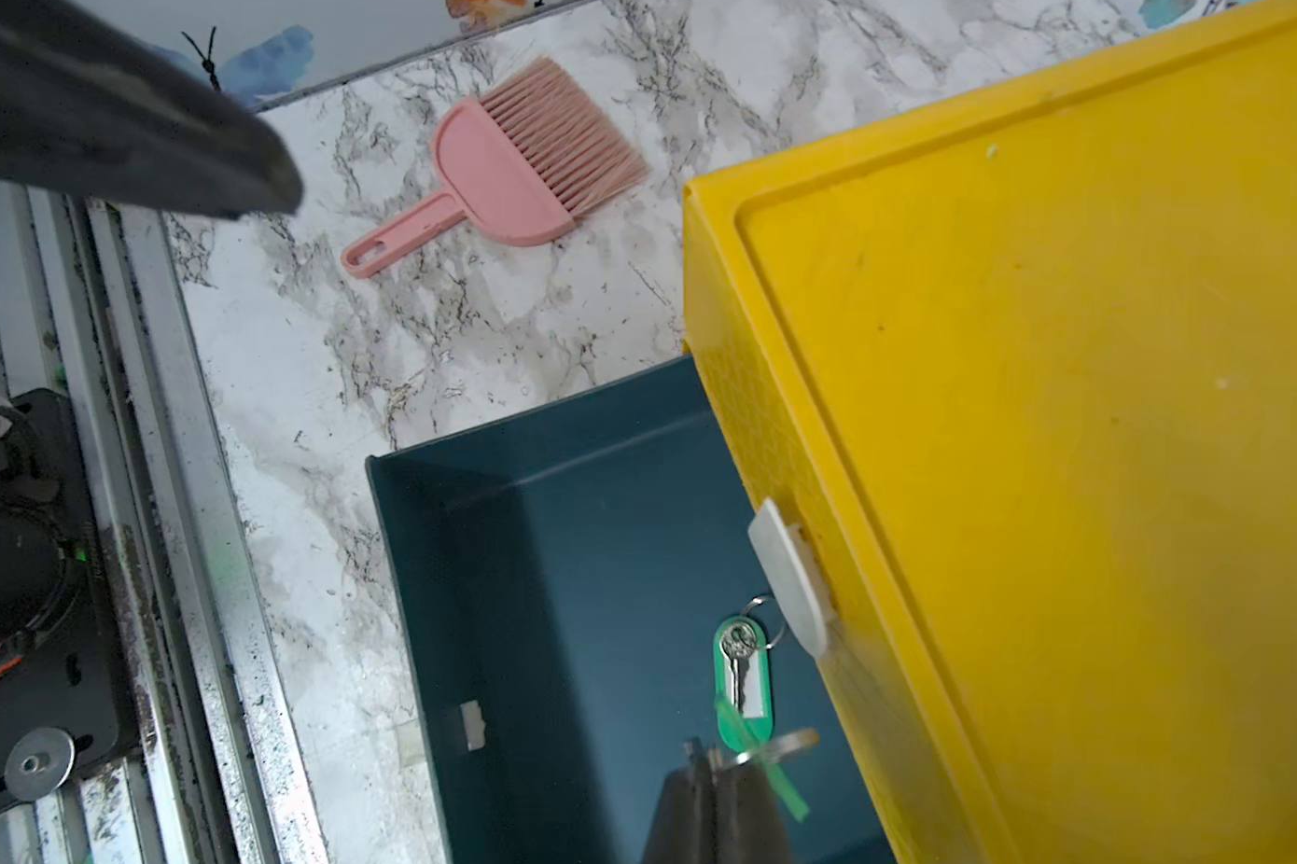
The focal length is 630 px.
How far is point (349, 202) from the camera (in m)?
0.412
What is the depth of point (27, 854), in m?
0.292
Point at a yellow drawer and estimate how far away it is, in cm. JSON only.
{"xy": [1137, 338], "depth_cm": 14.7}
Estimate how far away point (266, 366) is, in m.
0.375
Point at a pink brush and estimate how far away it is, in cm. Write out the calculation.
Pixel: (535, 160)
Opposite edges: (356, 276), (597, 108)
Apparent size = √((597 - 356)² + (276 - 108)²) = 294 px
Actual size ≈ 19.3 cm
Depth = focal length · actual size / apparent size = 630 · 19.3 / 294 = 41.4 cm
